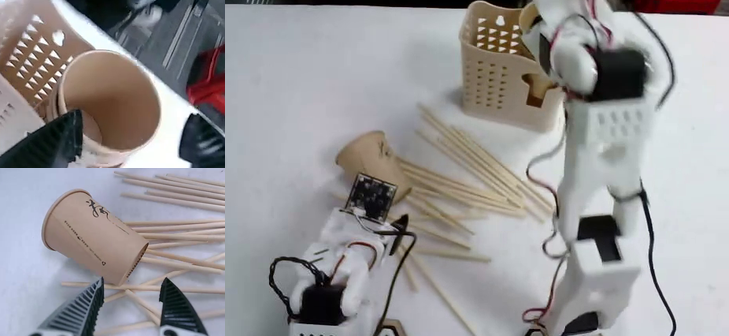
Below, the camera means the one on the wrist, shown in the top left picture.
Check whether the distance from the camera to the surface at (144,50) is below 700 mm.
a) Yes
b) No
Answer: b
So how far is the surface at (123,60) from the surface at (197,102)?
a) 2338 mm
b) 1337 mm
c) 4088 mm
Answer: b
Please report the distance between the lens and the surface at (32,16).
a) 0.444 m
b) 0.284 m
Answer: b
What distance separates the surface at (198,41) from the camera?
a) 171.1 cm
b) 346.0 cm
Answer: a
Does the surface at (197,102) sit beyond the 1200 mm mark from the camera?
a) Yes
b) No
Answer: a
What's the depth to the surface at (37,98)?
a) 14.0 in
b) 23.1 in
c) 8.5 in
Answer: a
